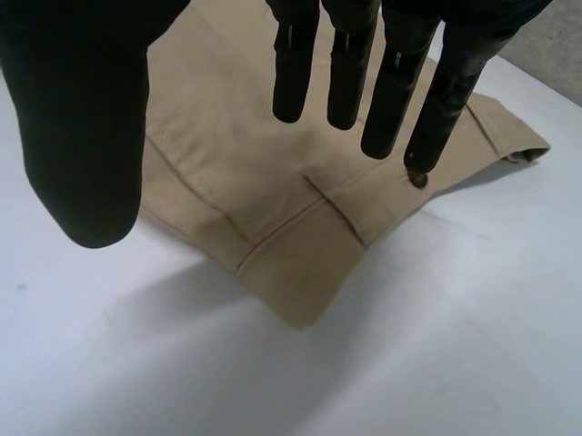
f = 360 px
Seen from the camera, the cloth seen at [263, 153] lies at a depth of 228 millimeters.
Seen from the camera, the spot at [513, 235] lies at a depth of 260 millimeters.
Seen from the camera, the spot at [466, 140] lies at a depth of 291 millimeters.
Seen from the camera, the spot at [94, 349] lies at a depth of 132 millimeters.
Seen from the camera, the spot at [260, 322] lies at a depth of 159 millimeters.
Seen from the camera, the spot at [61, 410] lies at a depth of 117 millimeters.
